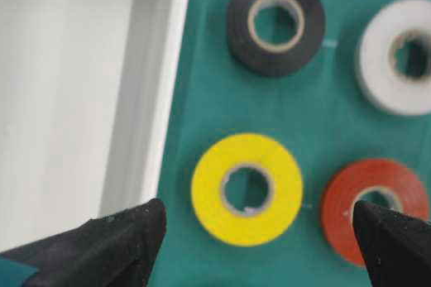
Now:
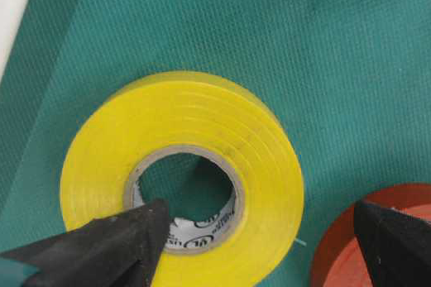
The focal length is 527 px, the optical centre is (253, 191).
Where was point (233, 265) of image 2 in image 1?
[277, 212]
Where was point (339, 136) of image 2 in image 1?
[309, 145]
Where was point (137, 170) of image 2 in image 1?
[223, 179]
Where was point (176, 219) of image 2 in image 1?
[245, 205]
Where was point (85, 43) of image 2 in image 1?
[188, 134]
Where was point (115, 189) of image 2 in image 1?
[216, 188]
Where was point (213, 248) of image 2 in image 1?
[265, 206]
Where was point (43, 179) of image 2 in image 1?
[181, 200]
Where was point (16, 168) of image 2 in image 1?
[168, 198]
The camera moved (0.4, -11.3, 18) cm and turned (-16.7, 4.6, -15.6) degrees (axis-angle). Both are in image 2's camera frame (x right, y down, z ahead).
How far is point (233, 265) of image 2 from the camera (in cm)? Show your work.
In image 1: (277, 212)
Lens distortion: small
Corrected for the turn = (277, 212) rotated by (16.7, -4.6, 15.6) degrees = (250, 57)
Disparity in y = 57 - 265 = -208 px
Pixels from centre = 57 - 191 = -134 px
Depth = (focal length × move down - pixels from centre × move ahead) / disparity = (527 × (-11.3) - (-134) × 18) / (-208) = (-5955.1 - (-2412)) / (-208) = -3543.1 / (-208) = 17.0 cm
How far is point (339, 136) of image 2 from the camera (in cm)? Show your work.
In image 1: (309, 145)
Lens distortion: small
Corrected for the turn = (309, 145) rotated by (16.7, -4.6, 15.6) degrees = (302, -3)
Disparity in y = -3 - 136 = -139 px
Pixels from centre = -3 - 191 = -194 px
Depth = (focal length × move down - pixels from centre × move ahead) / disparity = (527 × (-11.3) - (-194) × 18) / (-139) = (-5955.1 - (-3492)) / (-139) = -2463.1 / (-139) = 17.7 cm
